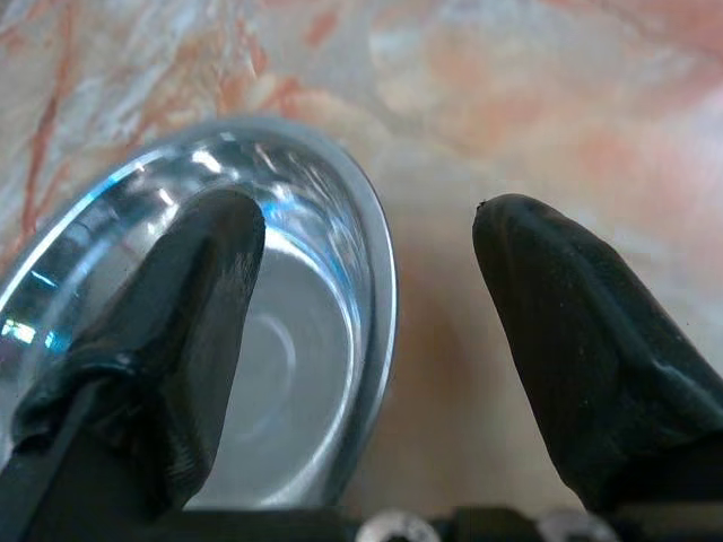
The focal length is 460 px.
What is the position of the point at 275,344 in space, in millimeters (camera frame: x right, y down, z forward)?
(-25, 26, 142)

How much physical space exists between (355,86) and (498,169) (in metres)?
0.083

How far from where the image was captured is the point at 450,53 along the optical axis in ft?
0.594

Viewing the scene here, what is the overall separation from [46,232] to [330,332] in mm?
113

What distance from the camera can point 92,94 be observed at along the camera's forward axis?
0.316 m

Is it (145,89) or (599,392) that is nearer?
(599,392)

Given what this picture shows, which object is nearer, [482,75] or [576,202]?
[576,202]

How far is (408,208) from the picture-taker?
0.149 m

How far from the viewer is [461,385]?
0.312 feet

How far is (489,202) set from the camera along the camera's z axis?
96mm

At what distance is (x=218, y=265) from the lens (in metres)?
0.067

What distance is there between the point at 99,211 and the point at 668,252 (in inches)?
7.13

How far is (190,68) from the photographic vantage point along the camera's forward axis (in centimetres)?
27.1

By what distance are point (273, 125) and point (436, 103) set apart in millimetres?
68

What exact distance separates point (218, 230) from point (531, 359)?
0.056 metres

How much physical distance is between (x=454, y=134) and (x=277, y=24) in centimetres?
15.0

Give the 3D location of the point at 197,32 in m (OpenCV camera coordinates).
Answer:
(-0.102, -0.149, 0.293)

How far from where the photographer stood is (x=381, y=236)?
0.342 ft

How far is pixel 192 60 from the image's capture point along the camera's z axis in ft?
0.902

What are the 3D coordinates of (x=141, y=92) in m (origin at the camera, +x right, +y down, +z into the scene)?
(-0.134, -0.107, 0.285)

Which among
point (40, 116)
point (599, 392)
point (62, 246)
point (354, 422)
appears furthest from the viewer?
point (40, 116)

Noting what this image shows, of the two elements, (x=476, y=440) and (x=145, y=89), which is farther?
(x=145, y=89)

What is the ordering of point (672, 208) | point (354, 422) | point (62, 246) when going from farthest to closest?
point (62, 246), point (672, 208), point (354, 422)
